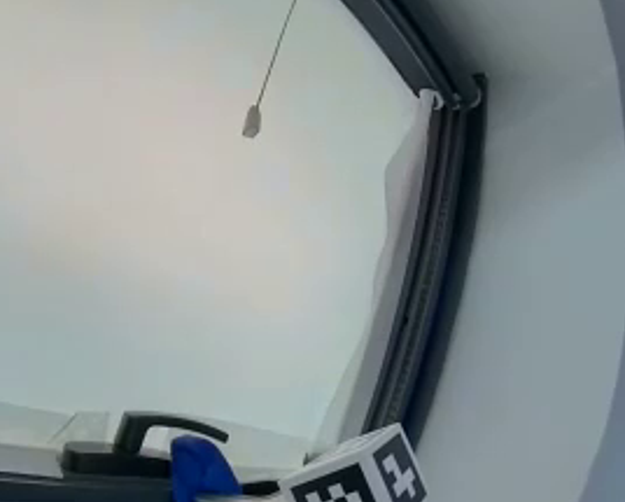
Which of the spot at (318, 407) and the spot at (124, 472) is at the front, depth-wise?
the spot at (124, 472)
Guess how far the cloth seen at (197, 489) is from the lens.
25.3 cm
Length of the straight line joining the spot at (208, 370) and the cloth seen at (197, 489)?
13.5 cm
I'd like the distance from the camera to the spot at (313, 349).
48.5 cm
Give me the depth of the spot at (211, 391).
35.7 cm
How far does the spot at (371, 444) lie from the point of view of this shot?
20.2 cm
